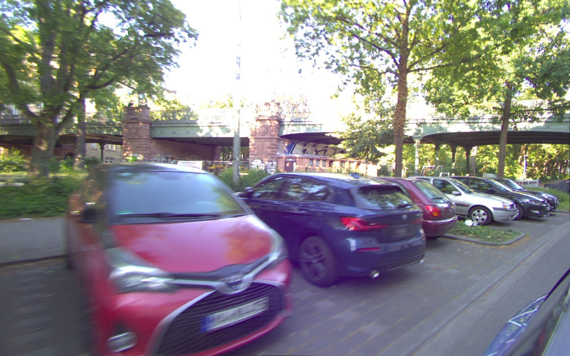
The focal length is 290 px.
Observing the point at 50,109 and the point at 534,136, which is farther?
the point at 534,136

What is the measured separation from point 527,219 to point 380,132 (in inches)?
359

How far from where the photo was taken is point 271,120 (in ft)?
92.6

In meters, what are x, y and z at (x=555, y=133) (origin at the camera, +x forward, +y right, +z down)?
(26.81, 24.92, -3.61)

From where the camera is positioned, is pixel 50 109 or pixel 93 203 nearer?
pixel 93 203

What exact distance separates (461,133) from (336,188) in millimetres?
30145

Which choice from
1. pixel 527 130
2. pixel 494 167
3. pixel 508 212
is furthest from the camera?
pixel 494 167

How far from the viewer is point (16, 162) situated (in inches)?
301

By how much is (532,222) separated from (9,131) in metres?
52.5

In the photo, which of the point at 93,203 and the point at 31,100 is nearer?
the point at 93,203

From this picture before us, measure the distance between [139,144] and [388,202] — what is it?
33.0 metres

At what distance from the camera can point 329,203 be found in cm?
385

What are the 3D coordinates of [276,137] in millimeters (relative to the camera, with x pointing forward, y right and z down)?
(28349, -431, -3440)

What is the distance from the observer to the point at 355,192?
375cm

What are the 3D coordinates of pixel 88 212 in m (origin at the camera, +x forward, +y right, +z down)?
(2.64, -1.72, 0.33)

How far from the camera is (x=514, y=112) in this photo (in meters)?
16.4

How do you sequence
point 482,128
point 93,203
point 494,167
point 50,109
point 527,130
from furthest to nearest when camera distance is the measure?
point 494,167, point 527,130, point 482,128, point 50,109, point 93,203

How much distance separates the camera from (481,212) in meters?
8.92

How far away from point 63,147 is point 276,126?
42102 millimetres

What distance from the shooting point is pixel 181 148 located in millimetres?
36837

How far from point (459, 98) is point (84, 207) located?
1666cm

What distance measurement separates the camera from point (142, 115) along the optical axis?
31.9 metres

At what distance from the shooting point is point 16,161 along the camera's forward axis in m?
7.65
